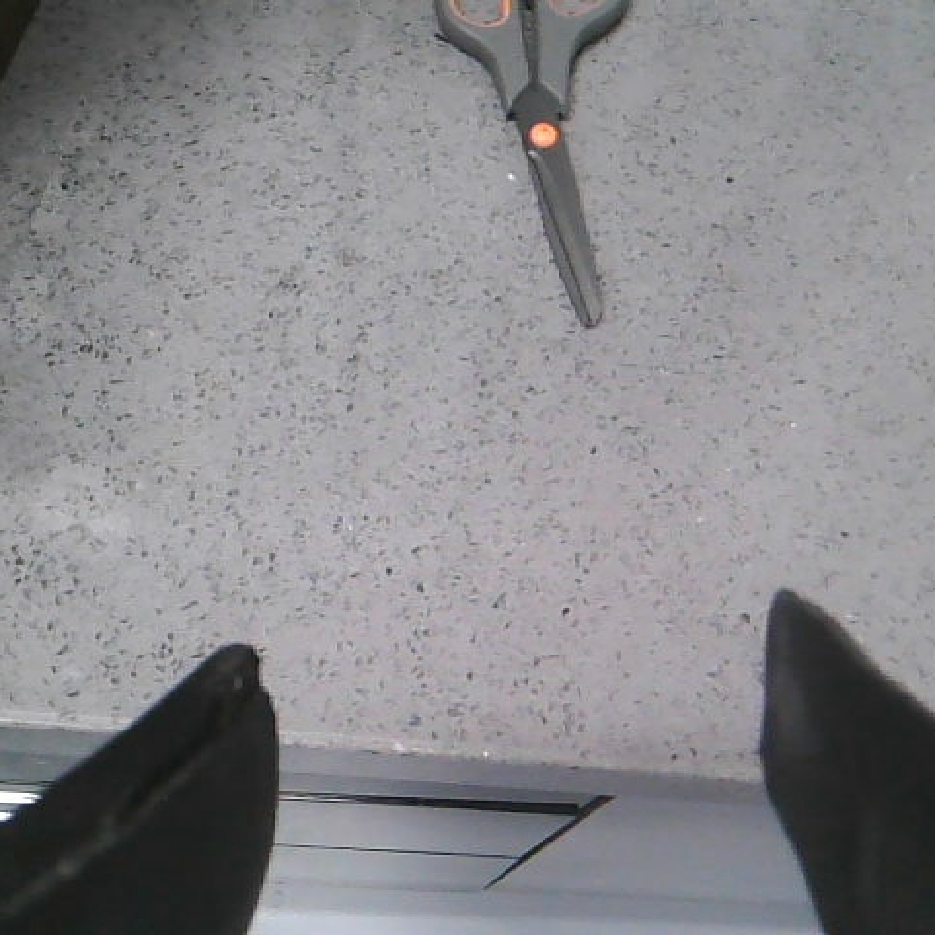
wrist frame vert delta from the gripper axis to the scissors: 0.08 m up
the scissors distance along gripper axis: 0.30 m
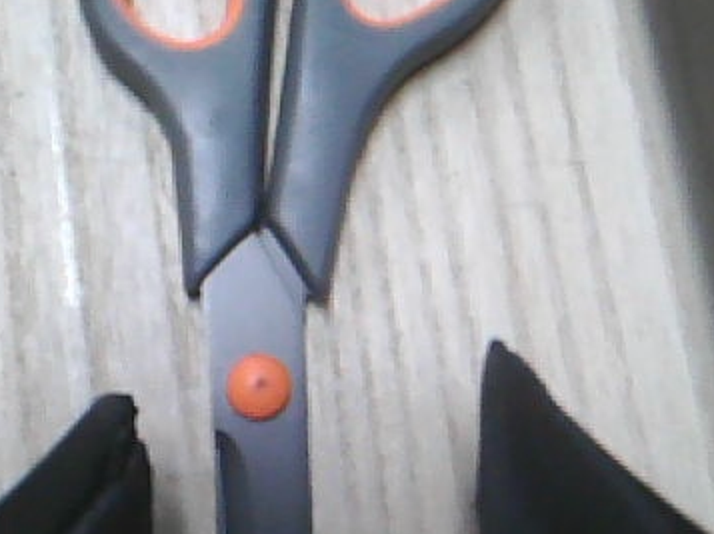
the scissors distance along gripper axis: 0.05 m
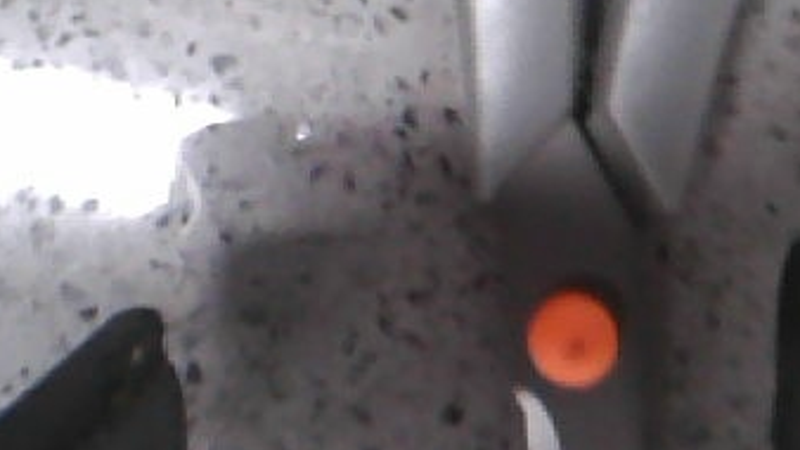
the scissors located at x=595, y=60 distance along gripper axis: 0.02 m
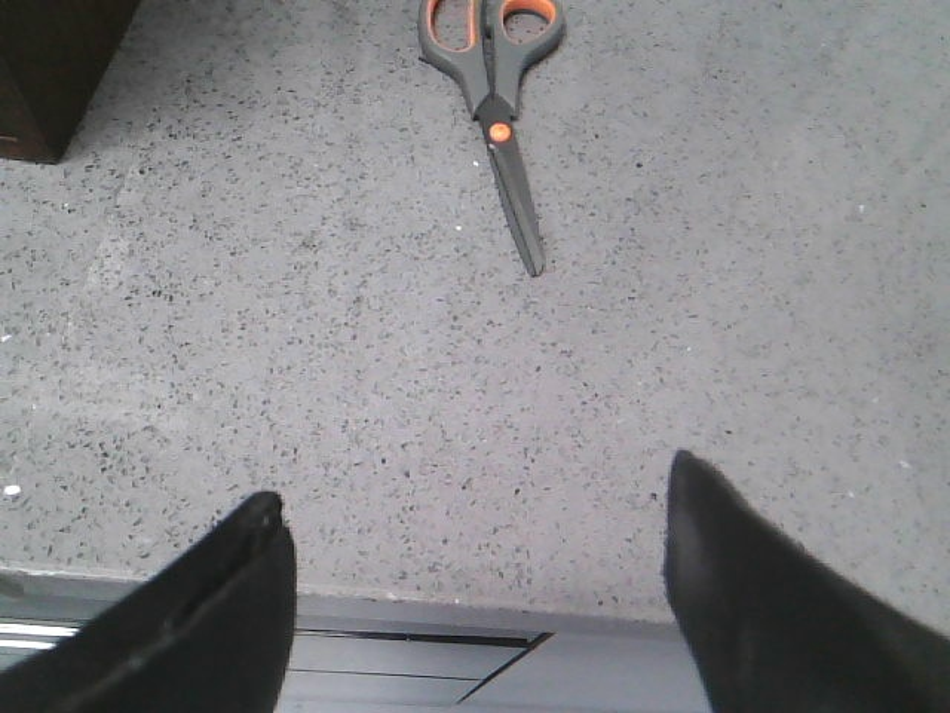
the scissors distance along gripper axis: 0.31 m
